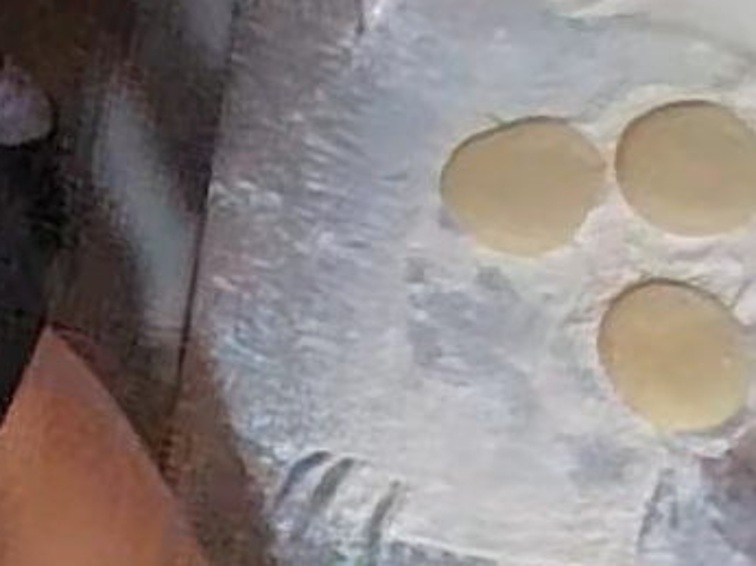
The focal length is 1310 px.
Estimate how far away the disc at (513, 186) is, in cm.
57.0
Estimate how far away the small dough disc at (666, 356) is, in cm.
53.7
